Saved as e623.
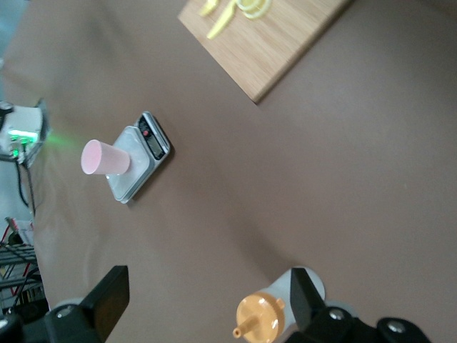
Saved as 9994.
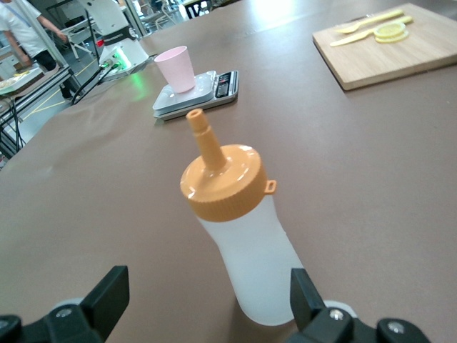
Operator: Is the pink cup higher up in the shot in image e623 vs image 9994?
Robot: no
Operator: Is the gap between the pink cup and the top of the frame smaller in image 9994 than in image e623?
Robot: yes
